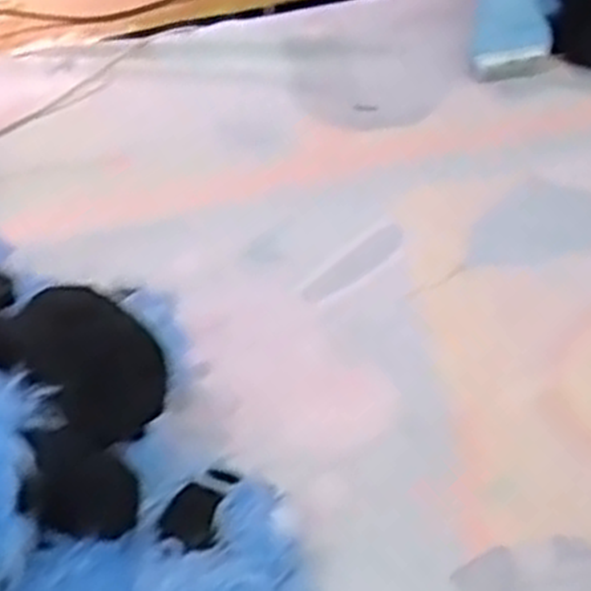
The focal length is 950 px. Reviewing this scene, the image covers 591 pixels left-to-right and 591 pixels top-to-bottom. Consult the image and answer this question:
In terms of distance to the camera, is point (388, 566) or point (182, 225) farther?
point (182, 225)

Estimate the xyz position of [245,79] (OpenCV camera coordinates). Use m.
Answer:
(-0.047, -0.198, 0.863)

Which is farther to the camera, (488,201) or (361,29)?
(361,29)

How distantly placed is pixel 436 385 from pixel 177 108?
42.1 cm

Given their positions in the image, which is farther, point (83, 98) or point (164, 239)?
point (83, 98)

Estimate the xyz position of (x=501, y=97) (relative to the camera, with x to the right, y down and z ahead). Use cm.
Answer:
(17.3, -16.6, 77.1)

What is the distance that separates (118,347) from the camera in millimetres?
489

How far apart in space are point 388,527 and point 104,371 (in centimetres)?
15.8

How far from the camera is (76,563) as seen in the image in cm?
44.7

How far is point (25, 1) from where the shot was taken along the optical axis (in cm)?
127.2

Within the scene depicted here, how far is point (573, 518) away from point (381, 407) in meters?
0.122

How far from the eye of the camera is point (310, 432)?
0.548 meters

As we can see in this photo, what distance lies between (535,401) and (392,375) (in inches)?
3.30

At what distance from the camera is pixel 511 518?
1.568 ft

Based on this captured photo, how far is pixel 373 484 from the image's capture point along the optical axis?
507 millimetres

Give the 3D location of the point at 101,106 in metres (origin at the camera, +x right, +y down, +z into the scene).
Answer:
(-0.179, -0.176, 0.895)

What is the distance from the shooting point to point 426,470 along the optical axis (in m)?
0.501

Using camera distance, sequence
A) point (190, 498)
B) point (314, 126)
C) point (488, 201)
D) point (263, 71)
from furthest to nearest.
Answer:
point (263, 71) → point (314, 126) → point (488, 201) → point (190, 498)

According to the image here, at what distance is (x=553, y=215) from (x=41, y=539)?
1.283 ft

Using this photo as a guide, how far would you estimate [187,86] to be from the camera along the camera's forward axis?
34.45 inches

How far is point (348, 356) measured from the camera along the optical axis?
578mm

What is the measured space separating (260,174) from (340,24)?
23.0 cm

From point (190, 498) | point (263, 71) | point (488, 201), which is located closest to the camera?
point (190, 498)
